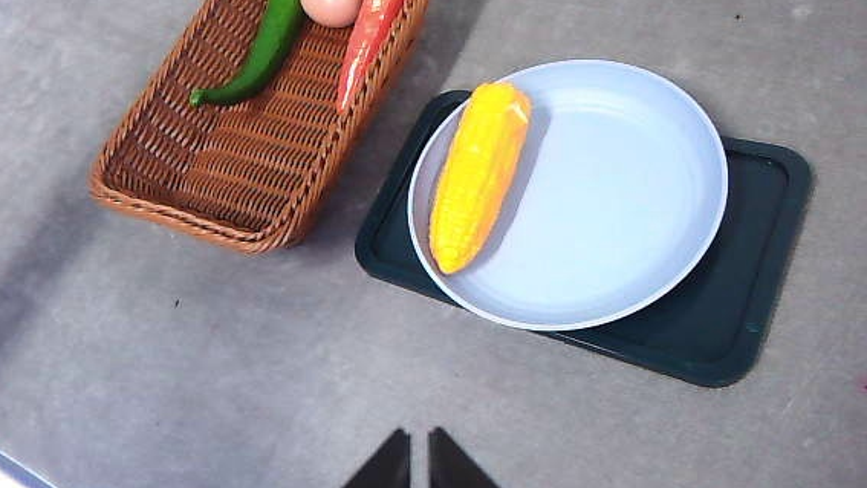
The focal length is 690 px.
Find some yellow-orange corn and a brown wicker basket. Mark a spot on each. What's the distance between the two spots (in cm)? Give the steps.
Yellow-orange corn: at (479, 173), depth: about 43.7 cm
Brown wicker basket: at (242, 149), depth: about 55.6 cm
Gap across the image: about 18.4 cm
Depth gap = 55.6 - 43.7 = 11.9 cm
Total distance = sqrt(gap across the image^2 + depth gap^2) = sqrt(18.4^2 + 11.9^2) = 21.9 cm
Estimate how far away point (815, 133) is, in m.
0.434
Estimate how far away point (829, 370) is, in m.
0.373
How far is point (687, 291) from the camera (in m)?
0.411
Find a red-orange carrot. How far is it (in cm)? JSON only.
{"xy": [381, 9], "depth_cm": 50.5}
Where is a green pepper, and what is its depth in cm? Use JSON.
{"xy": [259, 48], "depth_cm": 56.2}
